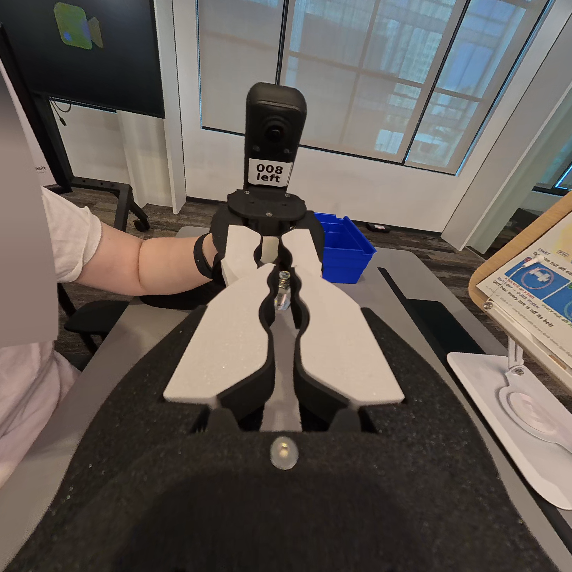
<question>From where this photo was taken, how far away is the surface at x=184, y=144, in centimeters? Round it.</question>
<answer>247 cm</answer>
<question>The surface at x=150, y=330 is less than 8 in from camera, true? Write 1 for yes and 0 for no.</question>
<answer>0</answer>
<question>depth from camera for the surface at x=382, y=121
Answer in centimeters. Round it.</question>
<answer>256 cm</answer>
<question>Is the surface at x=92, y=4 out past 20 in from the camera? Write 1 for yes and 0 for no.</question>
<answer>1</answer>
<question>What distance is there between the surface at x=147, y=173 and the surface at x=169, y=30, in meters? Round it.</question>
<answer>1.13 m</answer>
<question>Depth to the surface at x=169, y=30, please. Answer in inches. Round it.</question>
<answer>75 in</answer>
